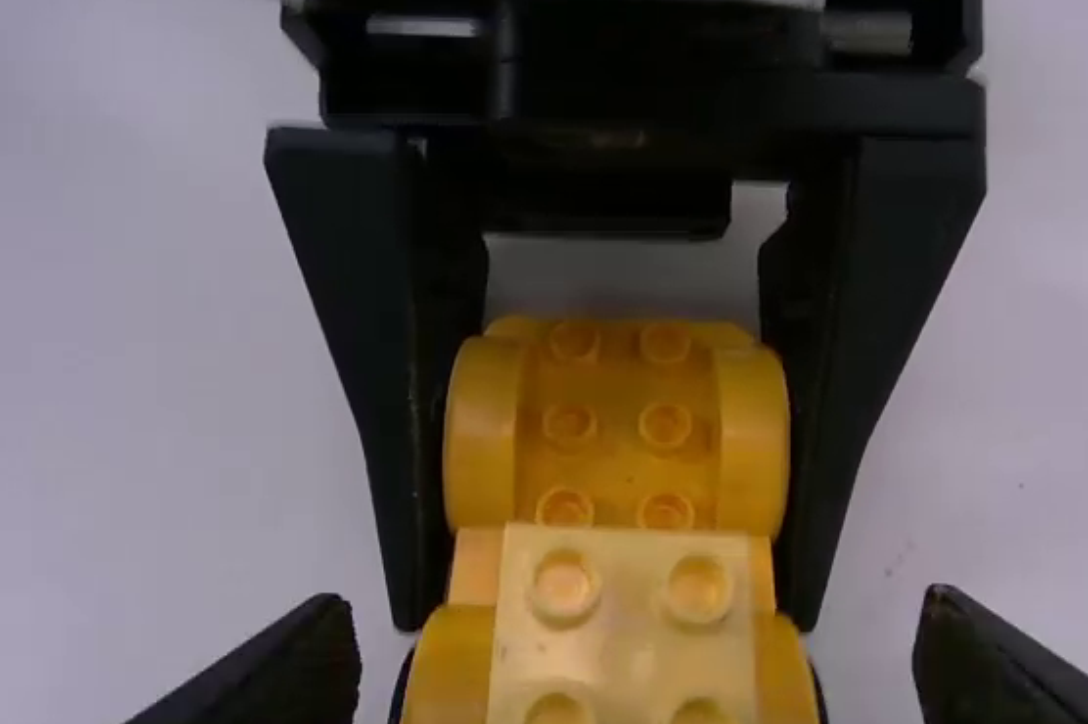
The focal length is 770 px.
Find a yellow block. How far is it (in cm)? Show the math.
Pixel: (584, 421)
Edges: (447, 422), (787, 429)
Size in pixels = sqrt((787 - 447)^2 + (429 - 422)^2) = 340 px
Actual size: about 5.2 cm
Distance = focal length * actual size / size in pixels = 770 * 5.2 / 340 = 11.8 cm
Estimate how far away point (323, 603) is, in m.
0.09
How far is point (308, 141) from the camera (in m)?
0.10
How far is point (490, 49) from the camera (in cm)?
10.5
